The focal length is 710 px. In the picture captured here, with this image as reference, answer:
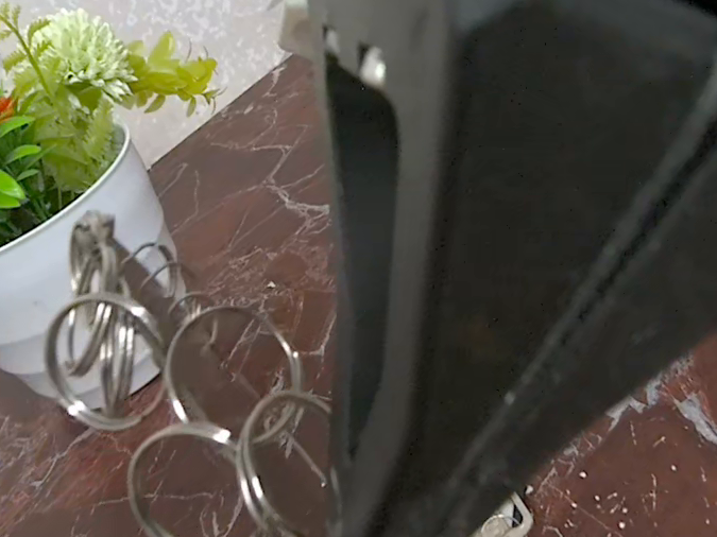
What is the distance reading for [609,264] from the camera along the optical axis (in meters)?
0.061

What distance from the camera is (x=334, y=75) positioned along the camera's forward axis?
0.094 metres

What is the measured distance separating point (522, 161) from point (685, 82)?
1.3 centimetres

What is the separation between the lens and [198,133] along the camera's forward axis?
2.147 feet

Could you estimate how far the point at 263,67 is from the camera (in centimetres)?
74.0

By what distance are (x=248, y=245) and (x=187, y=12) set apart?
0.288 metres

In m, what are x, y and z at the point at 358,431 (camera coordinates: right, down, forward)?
(0.000, 0.020, 0.096)

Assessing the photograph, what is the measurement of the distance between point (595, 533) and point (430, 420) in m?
0.223

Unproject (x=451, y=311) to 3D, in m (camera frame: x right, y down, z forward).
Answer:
(0.008, 0.003, 0.063)

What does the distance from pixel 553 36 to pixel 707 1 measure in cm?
1.3

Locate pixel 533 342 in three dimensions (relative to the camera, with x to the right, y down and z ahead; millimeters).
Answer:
(16, 6, 66)

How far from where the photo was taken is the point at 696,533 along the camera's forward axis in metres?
0.254

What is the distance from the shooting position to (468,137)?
0.170 feet

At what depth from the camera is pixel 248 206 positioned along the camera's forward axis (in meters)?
0.527

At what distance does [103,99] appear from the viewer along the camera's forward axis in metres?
0.400

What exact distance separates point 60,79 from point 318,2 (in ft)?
1.078

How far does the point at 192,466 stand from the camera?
35.9 centimetres
